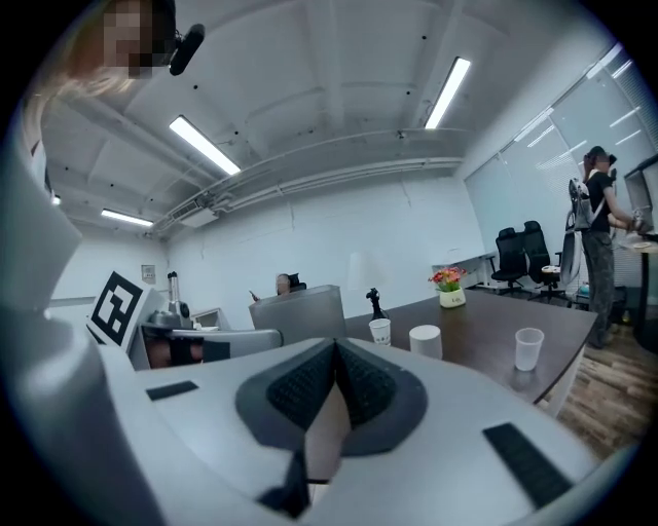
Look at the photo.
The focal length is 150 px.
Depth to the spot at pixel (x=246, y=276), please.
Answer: 3.04 metres.
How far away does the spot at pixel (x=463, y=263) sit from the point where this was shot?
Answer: 2.52 metres.
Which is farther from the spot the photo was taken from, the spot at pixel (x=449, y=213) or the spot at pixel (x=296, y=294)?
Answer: The spot at pixel (x=449, y=213).
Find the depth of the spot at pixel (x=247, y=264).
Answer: 3.06 metres.
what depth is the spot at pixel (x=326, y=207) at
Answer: 3.00 metres.
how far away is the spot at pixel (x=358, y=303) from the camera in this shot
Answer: 2.87 metres.
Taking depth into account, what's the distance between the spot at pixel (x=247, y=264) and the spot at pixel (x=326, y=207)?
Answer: 2.08 metres.
